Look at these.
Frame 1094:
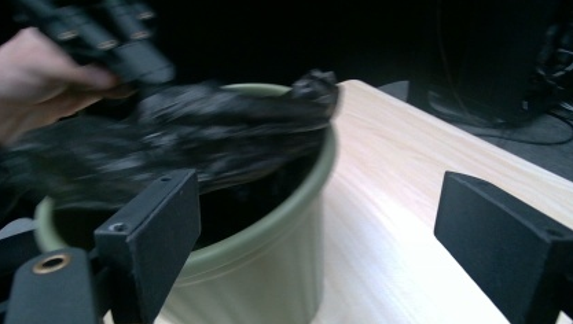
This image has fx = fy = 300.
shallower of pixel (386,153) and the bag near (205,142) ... The bag near (205,142)
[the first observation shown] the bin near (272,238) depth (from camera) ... 168 mm
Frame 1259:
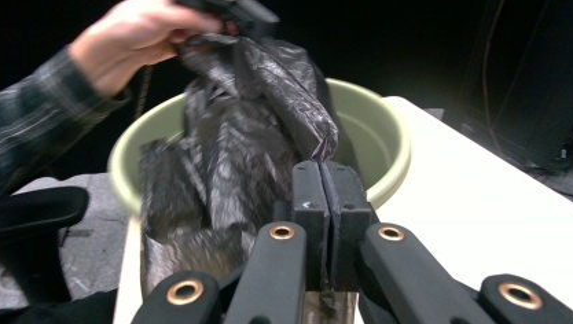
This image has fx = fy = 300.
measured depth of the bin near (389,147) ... 240 mm
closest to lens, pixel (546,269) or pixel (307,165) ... Pixel (307,165)
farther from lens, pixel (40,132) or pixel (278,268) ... Pixel (40,132)
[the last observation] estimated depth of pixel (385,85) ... 1450 mm
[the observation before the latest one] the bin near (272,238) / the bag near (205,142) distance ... 66 mm
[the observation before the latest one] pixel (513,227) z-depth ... 68 mm
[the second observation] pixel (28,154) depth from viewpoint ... 366 mm
